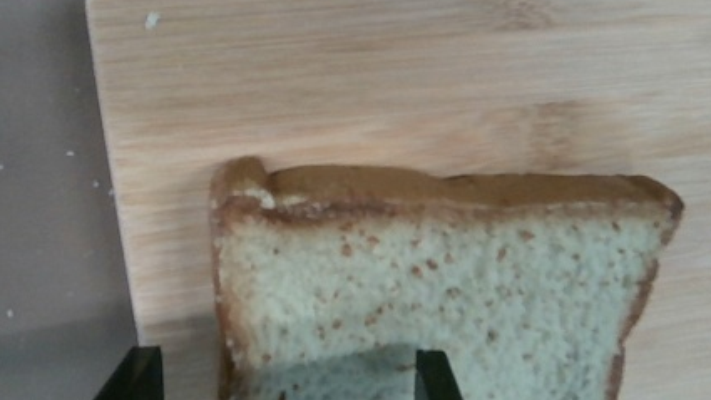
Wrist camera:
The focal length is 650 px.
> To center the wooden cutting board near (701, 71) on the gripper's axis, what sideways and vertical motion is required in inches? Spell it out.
Right: four inches and up: three inches
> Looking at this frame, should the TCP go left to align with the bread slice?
Nope
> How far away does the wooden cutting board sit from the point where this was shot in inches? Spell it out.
Seven inches
